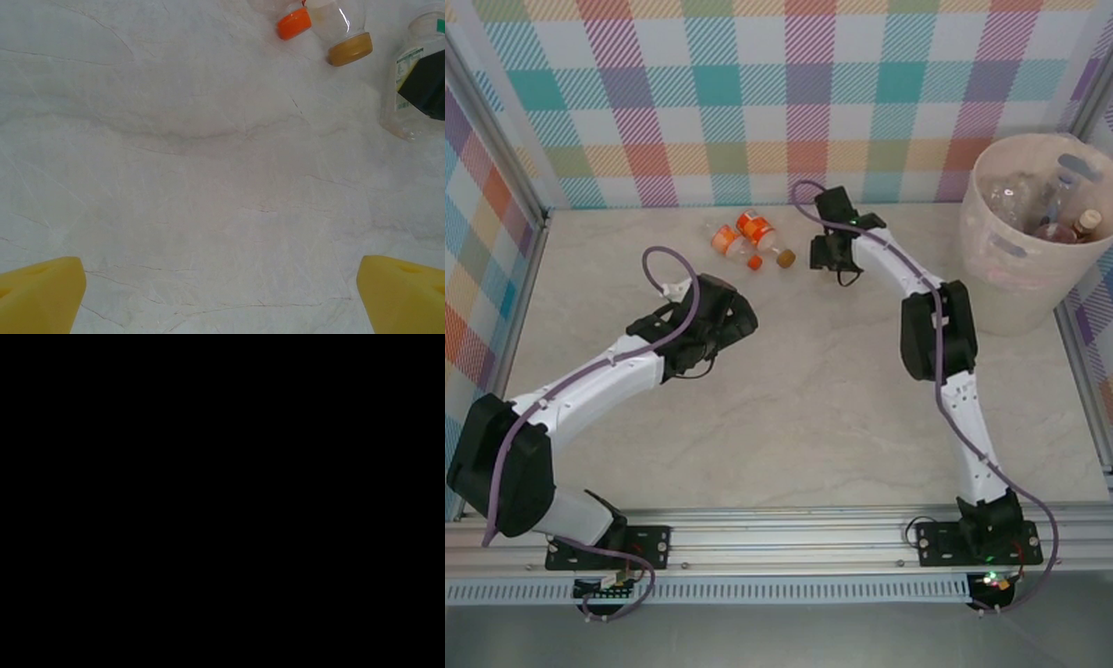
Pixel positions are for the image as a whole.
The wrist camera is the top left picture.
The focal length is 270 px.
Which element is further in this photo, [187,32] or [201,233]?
[187,32]

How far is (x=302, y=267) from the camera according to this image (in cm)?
25.1

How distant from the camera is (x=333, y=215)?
0.273 metres

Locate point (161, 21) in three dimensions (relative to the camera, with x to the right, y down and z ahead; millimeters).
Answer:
(-50, -129, 239)

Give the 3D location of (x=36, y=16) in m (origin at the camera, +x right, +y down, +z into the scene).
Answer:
(-0.137, -0.113, 0.203)

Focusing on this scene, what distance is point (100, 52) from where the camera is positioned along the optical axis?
0.709 feet

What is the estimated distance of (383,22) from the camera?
35.0cm

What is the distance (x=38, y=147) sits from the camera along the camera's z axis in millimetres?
191

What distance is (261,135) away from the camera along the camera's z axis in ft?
0.845

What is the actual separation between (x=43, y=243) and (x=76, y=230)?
2.1cm

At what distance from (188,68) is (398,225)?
282 mm

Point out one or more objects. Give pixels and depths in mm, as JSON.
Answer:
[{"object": "orange-capped bottle", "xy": [294, 21], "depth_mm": 258}, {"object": "brown-capped bottle", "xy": [344, 31], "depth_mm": 271}]

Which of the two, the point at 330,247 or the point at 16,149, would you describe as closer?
the point at 16,149

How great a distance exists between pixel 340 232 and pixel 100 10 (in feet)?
0.973

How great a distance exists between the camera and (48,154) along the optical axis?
0.631 feet

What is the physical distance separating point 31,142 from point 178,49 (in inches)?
5.48

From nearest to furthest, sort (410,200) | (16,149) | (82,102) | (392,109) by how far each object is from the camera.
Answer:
(16,149) → (82,102) → (392,109) → (410,200)

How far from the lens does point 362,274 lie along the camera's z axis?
0.091 metres
